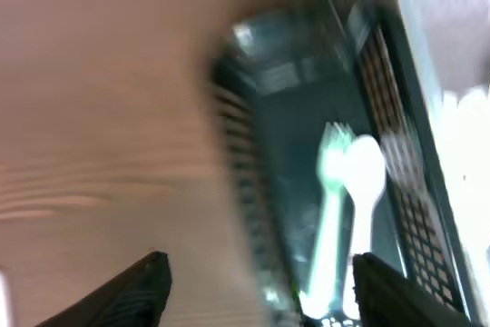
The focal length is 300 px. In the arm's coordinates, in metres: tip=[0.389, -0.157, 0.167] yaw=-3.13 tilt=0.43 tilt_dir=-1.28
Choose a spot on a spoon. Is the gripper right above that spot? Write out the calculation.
Spoon: at (363, 173)
Where the gripper would land: (281, 193)
Offset right in the image ≈ 0.072 m
Offset up in the image ≈ 0.020 m
Image right, in the arm's axes = (cos(yaw), sin(yaw)) = (cos(-3.13), sin(-3.13)) = (-1.000, -0.012)
Image up, in the arm's axes = (-sin(yaw), cos(yaw)) = (0.012, -1.000)
Move = offset right × image right + offset up × image up = 0.072 × (-1.000, -0.012) + 0.020 × (0.012, -1.000) = (-0.072, -0.021) m
Goal = tip + move = (0.389, -0.157) + (-0.072, -0.021) = (0.317, -0.178) m
Distance to move = √((-0.072)² + (-0.021)²) = 0.075 m
Lined up (within 0.02 m)? 0.075 ≥ 0.02, so no
